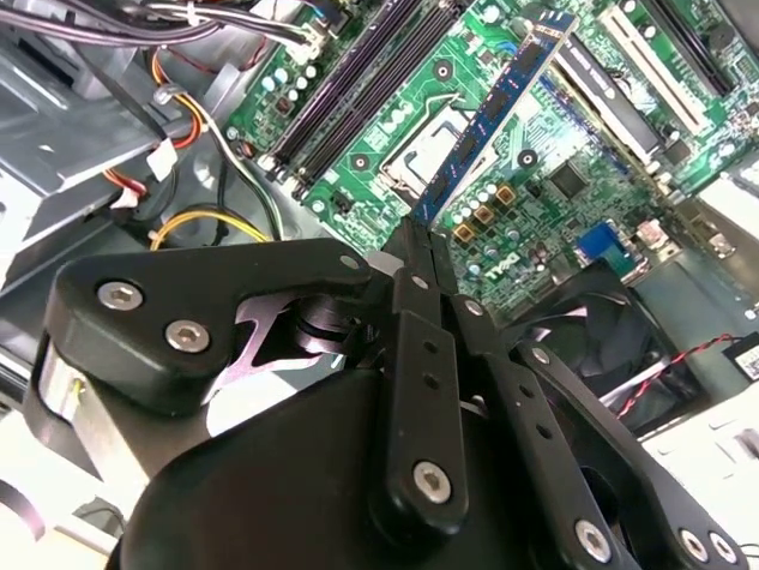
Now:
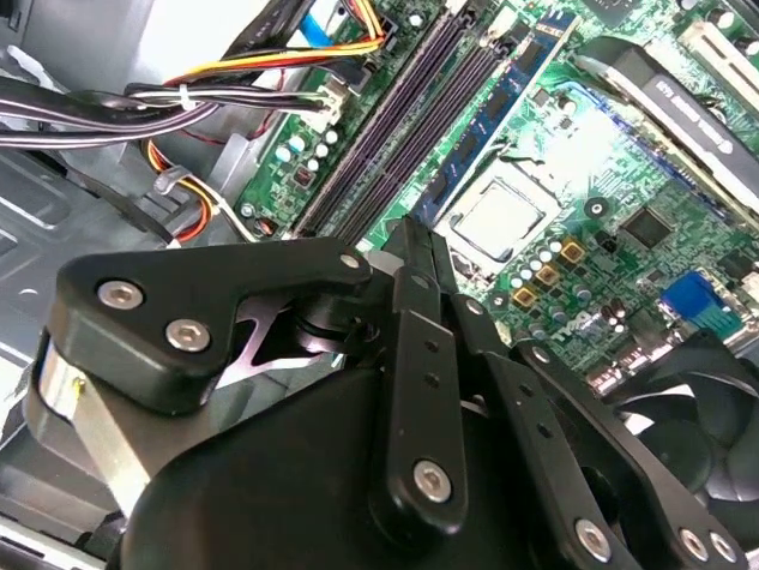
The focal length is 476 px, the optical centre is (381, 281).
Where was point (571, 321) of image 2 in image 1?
[503, 260]
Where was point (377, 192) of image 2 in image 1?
[345, 127]
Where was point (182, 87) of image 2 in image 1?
[190, 3]
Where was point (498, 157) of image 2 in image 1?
[448, 105]
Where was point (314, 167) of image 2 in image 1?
[294, 98]
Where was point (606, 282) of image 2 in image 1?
[533, 227]
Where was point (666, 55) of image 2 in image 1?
[585, 32]
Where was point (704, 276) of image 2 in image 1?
[612, 228]
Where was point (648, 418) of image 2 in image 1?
[547, 329]
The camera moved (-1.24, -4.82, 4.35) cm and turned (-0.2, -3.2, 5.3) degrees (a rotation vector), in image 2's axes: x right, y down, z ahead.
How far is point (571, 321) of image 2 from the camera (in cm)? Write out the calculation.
Same point in image 1: (503, 260)
Lens distortion: small
With the camera's turn undone = (503, 260) rotated by (0.2, 3.2, -5.3) degrees = (529, 245)
Shift in y = 245 − 321 = -76 px
Pixels from centre = 245 − 281 = -36 px
Depth = (focal length × move down − pixels from centre × move ahead) ÷ shift = (476 × (-4.82) − (-36) × 4.35) ÷ (-76) = (-2294.32 − (-156.6)) ÷ (-76) = -2137.72 ÷ (-76) = 28.1 cm
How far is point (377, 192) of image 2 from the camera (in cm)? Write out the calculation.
Same point in image 1: (345, 127)
Lens distortion: small
With the camera's turn undone = (345, 127) rotated by (0.2, 3.2, -5.3) degrees = (357, 128)
Shift in y = 128 − 192 = -64 px
Pixels from centre = 128 − 281 = -153 px
Depth = (focal length × move down − pixels from centre × move ahead) ÷ shift = (476 × (-4.82) − (-153) × 4.35) ÷ (-64) = (-2294.32 − (-665.55)) ÷ (-64) = -1628.77 ÷ (-64) = 25.4 cm
